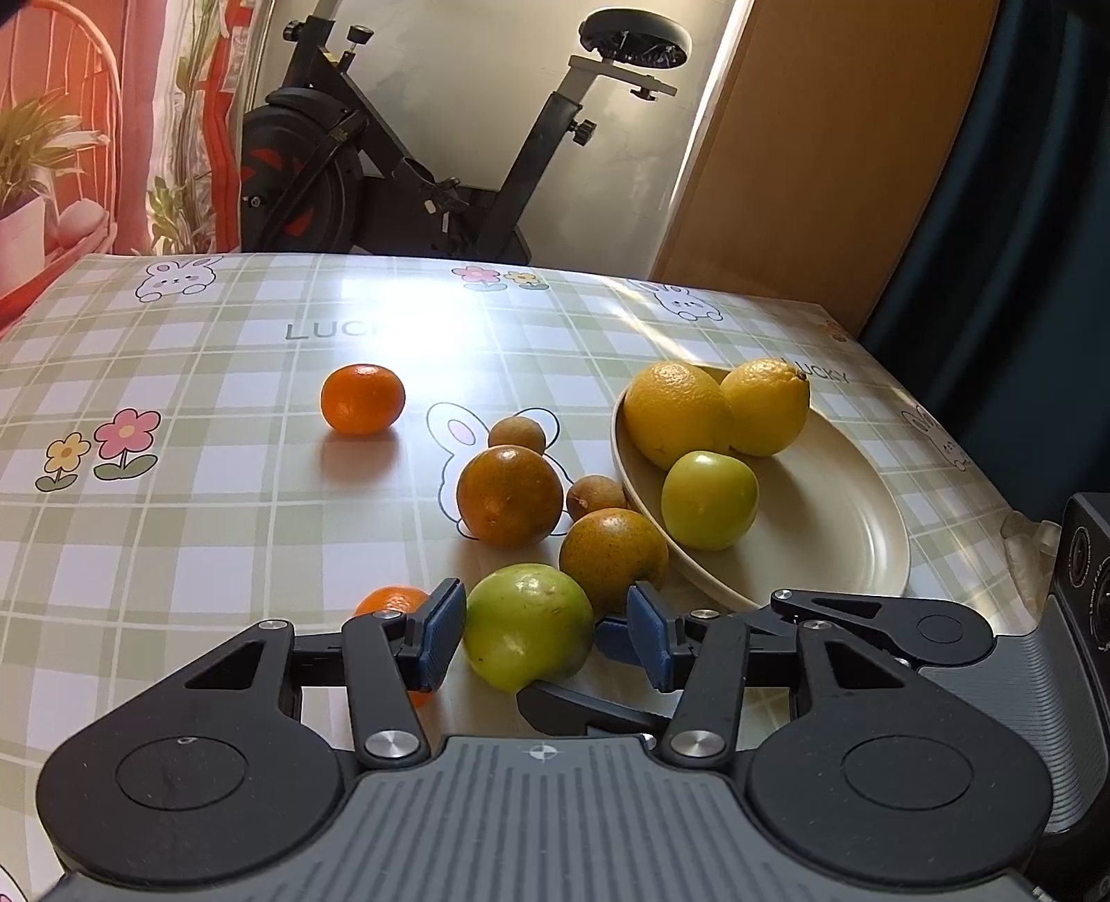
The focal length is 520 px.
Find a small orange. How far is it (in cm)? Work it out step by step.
Pixel: (360, 396)
Endpoints: (363, 364), (363, 435)
Size in pixels = 435 - 364 = 71 px
True size ≈ 3.3 cm
Distance from the camera = focal length * true size / size in pixels = 520 * 3.3 / 71 = 24.2 cm
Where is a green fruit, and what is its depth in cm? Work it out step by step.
Pixel: (529, 618)
Endpoints: (510, 566), (543, 679)
Size in pixels = sqrt((543 - 510)^2 + (679 - 566)^2) = 118 px
True size ≈ 3.4 cm
Distance from the camera = focal length * true size / size in pixels = 520 * 3.4 / 118 = 15.0 cm
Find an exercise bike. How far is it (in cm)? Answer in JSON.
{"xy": [310, 196], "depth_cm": 92.2}
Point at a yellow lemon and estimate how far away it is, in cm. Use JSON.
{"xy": [769, 389], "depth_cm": 26.1}
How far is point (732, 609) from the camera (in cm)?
20.2
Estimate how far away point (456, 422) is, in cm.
26.5
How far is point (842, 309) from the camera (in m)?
0.613
